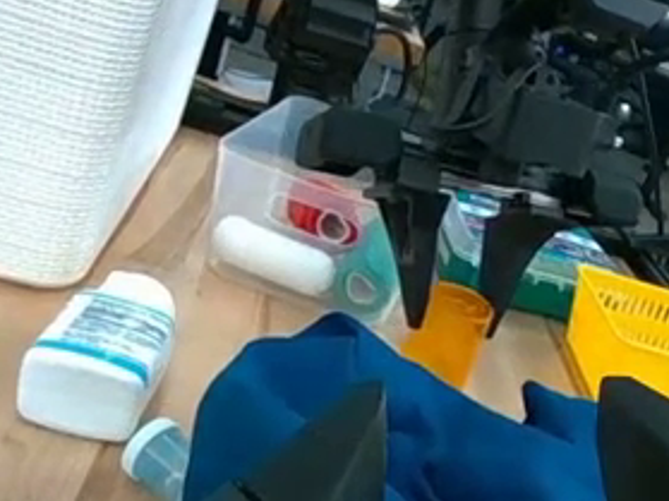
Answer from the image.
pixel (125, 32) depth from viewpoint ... 0.370 m.
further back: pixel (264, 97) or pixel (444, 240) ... Pixel (264, 97).
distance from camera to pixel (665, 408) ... 0.088 m.
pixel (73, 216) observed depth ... 0.414 m.
